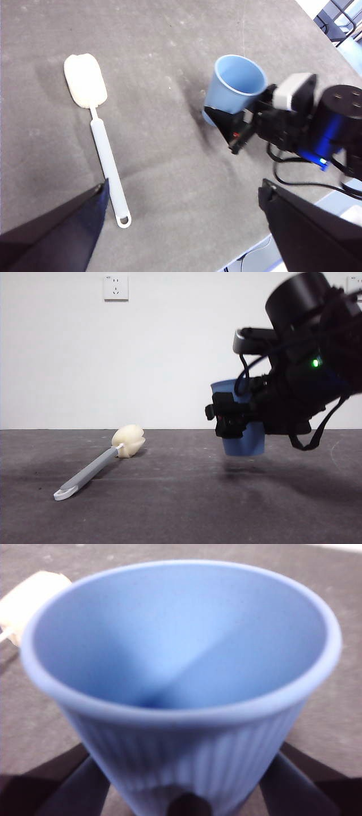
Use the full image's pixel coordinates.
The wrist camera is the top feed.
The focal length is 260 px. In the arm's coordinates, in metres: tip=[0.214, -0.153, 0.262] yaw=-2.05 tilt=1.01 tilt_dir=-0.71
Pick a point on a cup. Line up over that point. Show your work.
Cup: at (231, 90)
Going straight down, the gripper lands at: (118, 264)
Offset right in the picture ≈ 0.112 m
Offset up in the picture ≈ 0.210 m
Picture right, in the arm's axes = (cos(yaw), sin(yaw)) = (cos(-2.05), sin(-2.05)) = (-0.461, -0.887)
Picture up, in the arm's axes = (-sin(yaw), cos(yaw)) = (0.887, -0.461)
Move = offset right × picture right + offset up × picture up = 0.112 × (-0.461, -0.887) + 0.210 × (0.887, -0.461) = (0.135, -0.196) m
New position = tip + move = (0.214, -0.153) + (0.135, -0.196) = (0.349, -0.349) m
Distance to move = √(0.135² + (-0.196)²) = 0.238 m
Lined up to begin with (within 0.02 m)? 0.238 ≥ 0.02, so no
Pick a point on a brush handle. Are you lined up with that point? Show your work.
Brush handle: at (107, 165)
Going straight down, the gripper lands at: (118, 264)
Offset right in the picture ≈ -0.036 m
Offset up in the picture ≈ 0.122 m
Picture right, in the arm's axes = (cos(yaw), sin(yaw)) = (cos(-2.05), sin(-2.05)) = (-0.461, -0.887)
Picture up, in the arm's axes = (-sin(yaw), cos(yaw)) = (0.887, -0.461)
Move = offset right × picture right + offset up × picture up = -0.036 × (-0.461, -0.887) + 0.122 × (0.887, -0.461) = (0.125, -0.024) m
New position = tip + move = (0.214, -0.153) + (0.125, -0.024) = (0.339, -0.177) m
Distance to move = √(0.125² + (-0.024)²) = 0.127 m
Lined up (within 0.02 m)? 0.127 ≥ 0.02, so no
